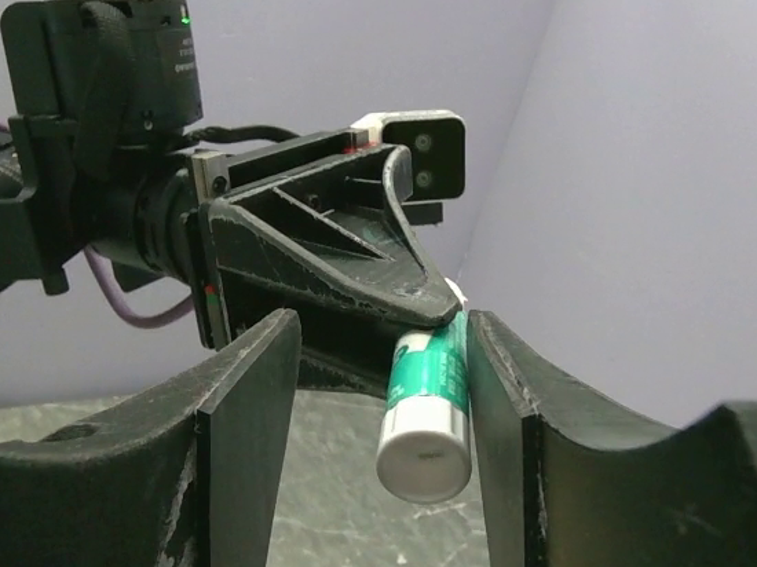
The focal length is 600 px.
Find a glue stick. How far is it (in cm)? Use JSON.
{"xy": [423, 453], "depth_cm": 11.7}
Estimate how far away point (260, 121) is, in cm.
70.5
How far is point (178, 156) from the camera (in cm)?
25.5
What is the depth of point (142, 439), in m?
0.070
